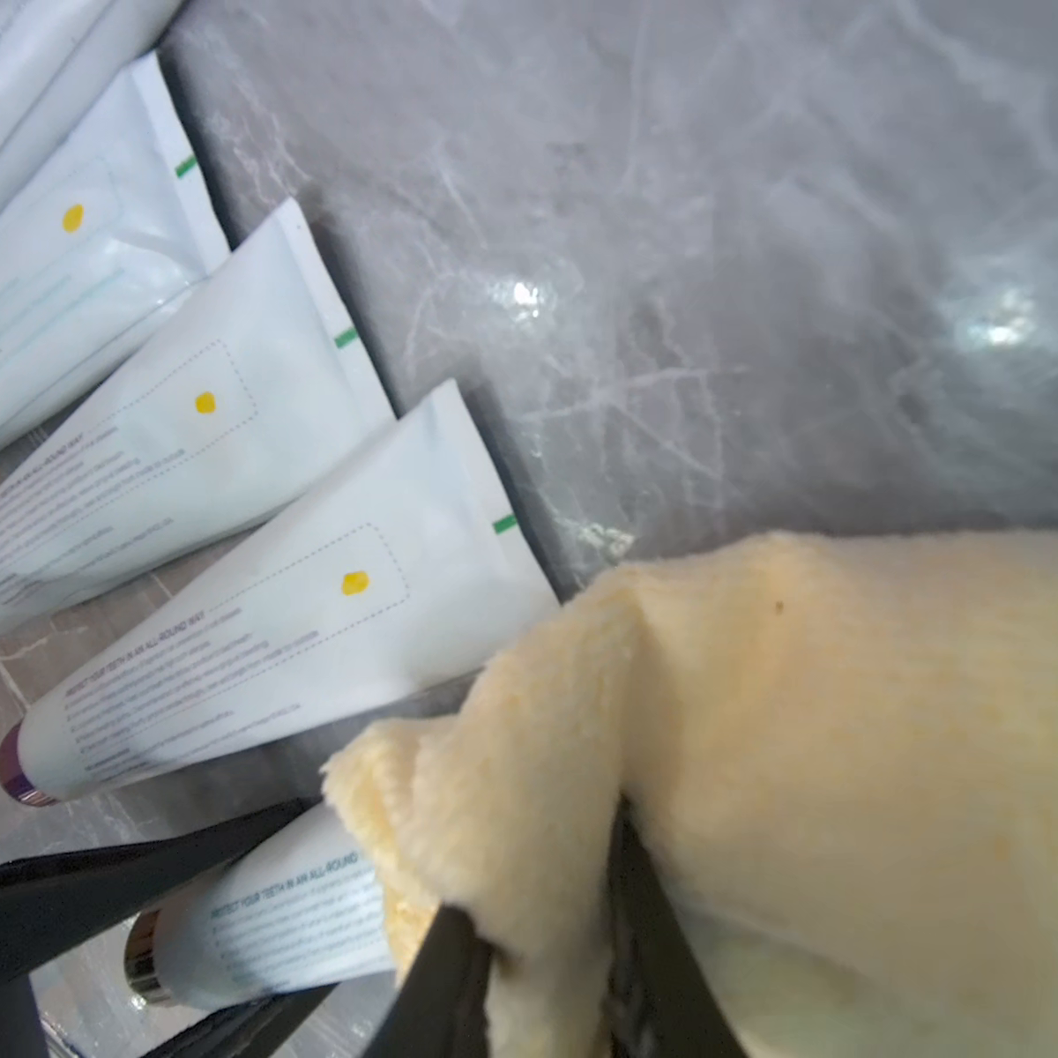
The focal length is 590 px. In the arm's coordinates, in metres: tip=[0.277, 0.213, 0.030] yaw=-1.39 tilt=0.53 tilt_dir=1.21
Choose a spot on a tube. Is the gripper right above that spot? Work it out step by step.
Tube: at (99, 248)
Where the gripper would land: (605, 787)
Gap right in the picture ~ -0.118 m
Gap up in the picture ~ 0.097 m
Picture right, in the arm's axes = (cos(yaw), sin(yaw)) = (cos(-1.39), sin(-1.39)) = (0.180, -0.984)
Picture up, in the arm's axes = (-sin(yaw), cos(yaw)) = (0.984, 0.180)
Move = gap right * picture right + gap up * picture up = -0.118 * (0.180, -0.984) + 0.097 * (0.984, 0.180) = (0.074, 0.134) m
Goal = tip + move = (0.277, 0.213) + (0.074, 0.134) = (0.351, 0.347) m
Distance to move = sqrt(0.074**2 + 0.134**2) = 0.153 m
Lined up (within 0.02 m)? 0.153 >= 0.02, so no
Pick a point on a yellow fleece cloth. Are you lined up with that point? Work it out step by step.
Yellow fleece cloth: at (945, 765)
Where the gripper would land: (605, 787)
Gap right in the picture ~ 0.049 m
Gap up in the picture ~ 0.028 m
Picture right, in the arm's axes = (cos(yaw), sin(yaw)) = (cos(-1.39), sin(-1.39)) = (0.180, -0.984)
Picture up, in the arm's axes = (-sin(yaw), cos(yaw)) = (0.984, 0.180)
Move = gap right * picture right + gap up * picture up = 0.049 * (0.180, -0.984) + 0.028 * (0.984, 0.180) = (0.036, -0.043) m
Goal = tip + move = (0.277, 0.213) + (0.036, -0.043) = (0.313, 0.170) m
Distance to move = sqrt(0.036**2 + (-0.043)**2) = 0.056 m
Lined up (within 0.02 m)? 0.056 >= 0.02, so no
